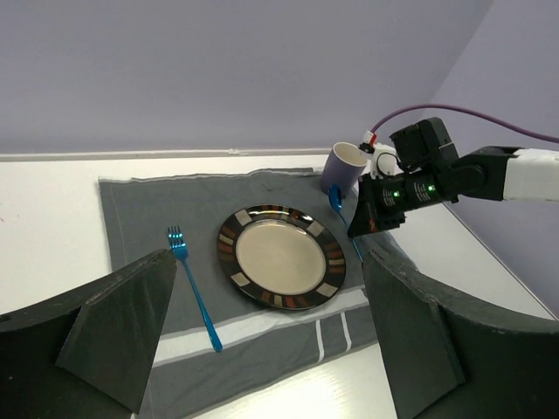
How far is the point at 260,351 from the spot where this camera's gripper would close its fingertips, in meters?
0.352

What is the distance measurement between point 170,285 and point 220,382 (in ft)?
1.057

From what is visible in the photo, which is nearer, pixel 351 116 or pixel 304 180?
pixel 304 180

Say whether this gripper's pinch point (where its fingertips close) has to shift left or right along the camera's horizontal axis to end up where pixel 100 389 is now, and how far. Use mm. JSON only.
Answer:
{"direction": "left", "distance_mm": 42}

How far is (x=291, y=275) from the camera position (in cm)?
56.0

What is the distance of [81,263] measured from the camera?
1.563 feet

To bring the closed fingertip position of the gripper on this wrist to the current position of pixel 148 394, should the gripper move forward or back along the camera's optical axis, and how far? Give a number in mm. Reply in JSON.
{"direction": "forward", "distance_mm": 234}

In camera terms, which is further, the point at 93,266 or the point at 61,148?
the point at 61,148

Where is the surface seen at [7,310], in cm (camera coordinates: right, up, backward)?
(-33.0, -11.5, -40.6)

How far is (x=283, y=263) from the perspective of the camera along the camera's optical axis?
57.4 centimetres

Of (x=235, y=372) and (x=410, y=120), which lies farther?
(x=410, y=120)

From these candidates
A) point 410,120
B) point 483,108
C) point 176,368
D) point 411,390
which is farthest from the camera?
point 410,120

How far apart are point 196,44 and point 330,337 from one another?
1.748 ft

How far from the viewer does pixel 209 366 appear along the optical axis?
425mm

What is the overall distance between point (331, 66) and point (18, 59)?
1.829 ft

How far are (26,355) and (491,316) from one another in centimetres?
9.4

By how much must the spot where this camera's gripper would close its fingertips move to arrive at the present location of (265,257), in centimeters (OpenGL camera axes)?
(-2.2, -5.5, -42.2)

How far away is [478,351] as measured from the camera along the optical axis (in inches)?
2.50

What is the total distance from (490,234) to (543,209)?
133 mm

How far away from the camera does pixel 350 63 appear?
2.453 feet

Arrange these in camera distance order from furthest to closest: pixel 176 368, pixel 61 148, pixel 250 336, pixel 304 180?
1. pixel 304 180
2. pixel 61 148
3. pixel 250 336
4. pixel 176 368

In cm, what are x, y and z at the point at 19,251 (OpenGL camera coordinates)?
(-35.9, -5.1, -46.2)

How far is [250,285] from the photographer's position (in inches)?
20.17

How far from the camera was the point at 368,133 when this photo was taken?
0.569 m

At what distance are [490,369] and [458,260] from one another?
75.4cm

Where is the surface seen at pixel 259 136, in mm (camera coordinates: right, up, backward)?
(-52, 182, -801)

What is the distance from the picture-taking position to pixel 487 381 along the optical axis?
0.062 metres
